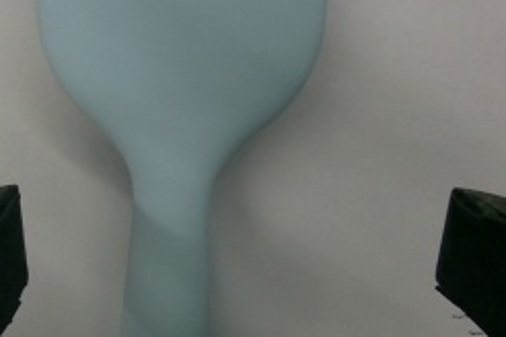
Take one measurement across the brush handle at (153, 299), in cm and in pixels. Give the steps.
Real span: about 1.9 cm
Edges: (124, 299), (206, 301)
Span in pixels = sqrt((206 - 124)^2 + (301 - 299)^2) = 82 px
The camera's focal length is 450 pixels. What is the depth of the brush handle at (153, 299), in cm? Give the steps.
Depth = focal length * real span / span in pixels = 450 * 1.9 / 82 = 10.4 cm
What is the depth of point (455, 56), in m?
0.145
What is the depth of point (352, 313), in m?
0.147
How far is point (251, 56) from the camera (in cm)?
10.9
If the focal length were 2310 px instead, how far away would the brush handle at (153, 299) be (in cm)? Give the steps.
Depth = focal length * real span / span in pixels = 2310 * 1.9 / 82 = 53.5 cm
